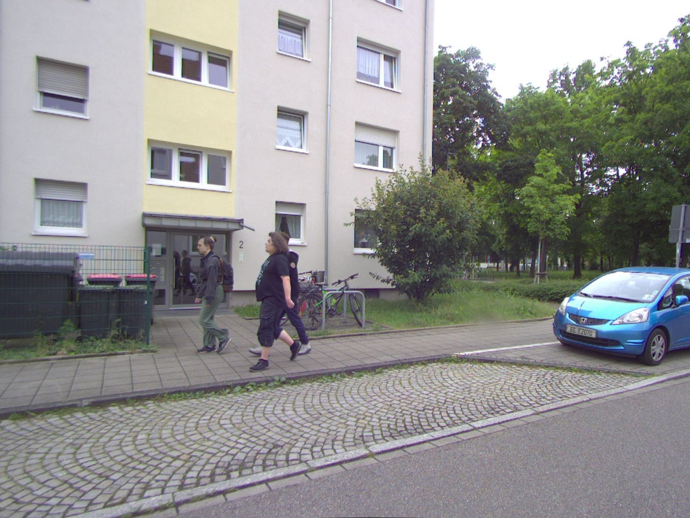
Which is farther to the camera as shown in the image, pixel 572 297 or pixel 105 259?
pixel 105 259

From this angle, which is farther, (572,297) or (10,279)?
(572,297)

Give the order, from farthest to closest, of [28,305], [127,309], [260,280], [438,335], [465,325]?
1. [465,325]
2. [438,335]
3. [127,309]
4. [28,305]
5. [260,280]

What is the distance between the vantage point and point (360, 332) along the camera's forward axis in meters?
8.24

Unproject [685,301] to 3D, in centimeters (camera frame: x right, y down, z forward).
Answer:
(591, 70, 697)

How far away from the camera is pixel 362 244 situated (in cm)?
1480

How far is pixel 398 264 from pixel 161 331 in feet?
19.3

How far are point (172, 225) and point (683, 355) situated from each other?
1188 cm

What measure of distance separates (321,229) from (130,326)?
7.38 m

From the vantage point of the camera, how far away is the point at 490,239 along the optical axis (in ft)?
148

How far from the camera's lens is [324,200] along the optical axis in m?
13.5

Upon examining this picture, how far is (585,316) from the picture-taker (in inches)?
271

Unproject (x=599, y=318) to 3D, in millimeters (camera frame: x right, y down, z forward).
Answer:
(4181, 944, 6692)

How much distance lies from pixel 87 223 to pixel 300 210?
219 inches

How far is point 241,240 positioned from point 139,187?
2.85 m

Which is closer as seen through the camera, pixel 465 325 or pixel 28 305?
pixel 28 305

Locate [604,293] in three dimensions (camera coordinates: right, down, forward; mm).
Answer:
(4626, 592, 7259)

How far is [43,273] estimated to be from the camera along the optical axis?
6.37 metres

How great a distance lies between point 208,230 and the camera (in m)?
12.7

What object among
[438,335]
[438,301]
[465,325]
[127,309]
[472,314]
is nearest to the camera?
[127,309]

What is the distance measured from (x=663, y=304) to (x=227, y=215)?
10.4 meters

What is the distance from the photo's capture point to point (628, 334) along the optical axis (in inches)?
251

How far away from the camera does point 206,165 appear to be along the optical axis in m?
14.5
